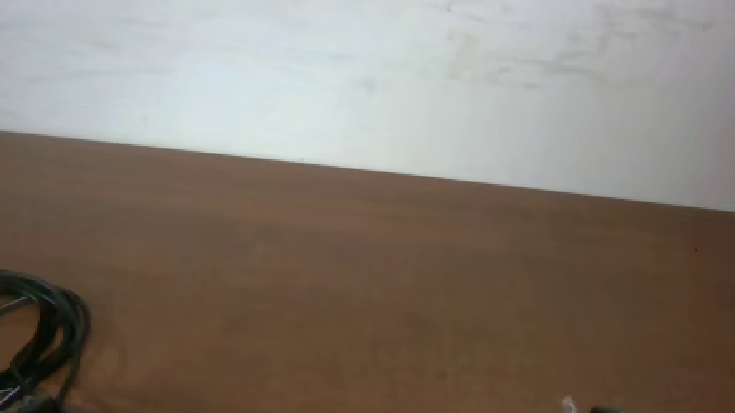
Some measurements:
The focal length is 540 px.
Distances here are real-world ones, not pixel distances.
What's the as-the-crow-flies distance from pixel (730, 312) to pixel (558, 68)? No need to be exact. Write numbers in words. Twenty-eight centimetres.
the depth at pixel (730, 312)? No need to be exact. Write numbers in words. Forty-four centimetres.
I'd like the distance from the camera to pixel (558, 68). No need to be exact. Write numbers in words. Fifty-seven centimetres.
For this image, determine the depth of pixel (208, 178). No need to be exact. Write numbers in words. Fifty-eight centimetres.
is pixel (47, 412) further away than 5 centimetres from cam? Yes.
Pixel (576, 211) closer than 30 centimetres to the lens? No.
